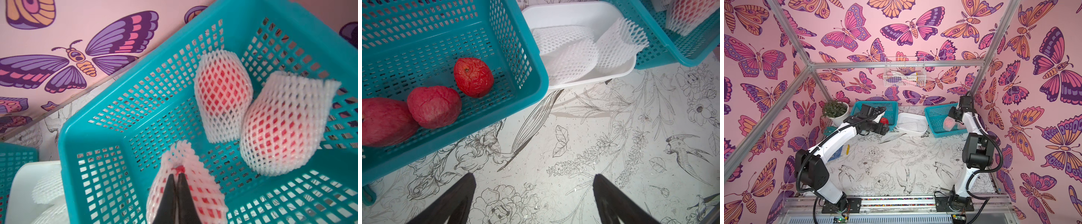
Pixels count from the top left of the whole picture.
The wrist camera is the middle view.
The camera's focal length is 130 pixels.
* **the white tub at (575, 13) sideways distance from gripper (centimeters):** right 9.4
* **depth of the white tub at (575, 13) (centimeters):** 29.0
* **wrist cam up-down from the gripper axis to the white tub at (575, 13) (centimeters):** up 14.3
